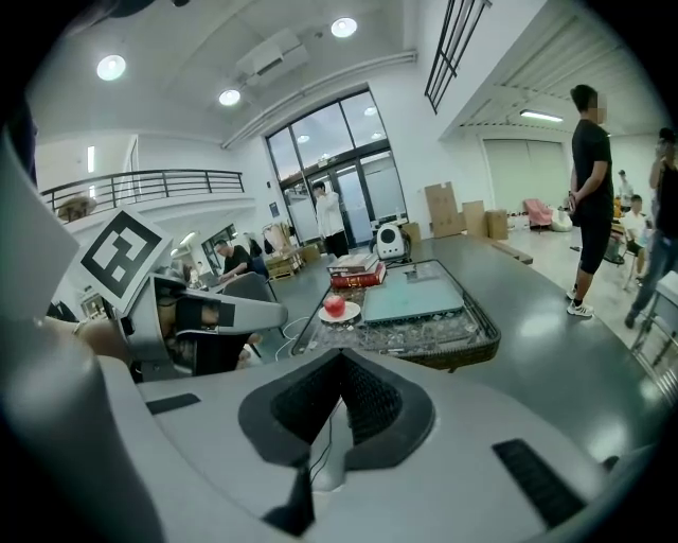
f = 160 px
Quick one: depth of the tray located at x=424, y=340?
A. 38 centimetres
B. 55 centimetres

A

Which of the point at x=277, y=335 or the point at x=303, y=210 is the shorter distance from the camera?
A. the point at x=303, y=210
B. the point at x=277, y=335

B

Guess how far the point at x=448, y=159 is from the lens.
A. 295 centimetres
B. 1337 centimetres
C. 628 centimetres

A

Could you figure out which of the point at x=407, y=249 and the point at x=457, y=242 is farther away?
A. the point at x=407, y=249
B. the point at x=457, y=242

B

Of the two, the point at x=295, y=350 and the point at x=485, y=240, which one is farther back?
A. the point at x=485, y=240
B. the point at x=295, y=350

A

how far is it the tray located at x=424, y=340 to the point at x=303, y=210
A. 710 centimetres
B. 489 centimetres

B

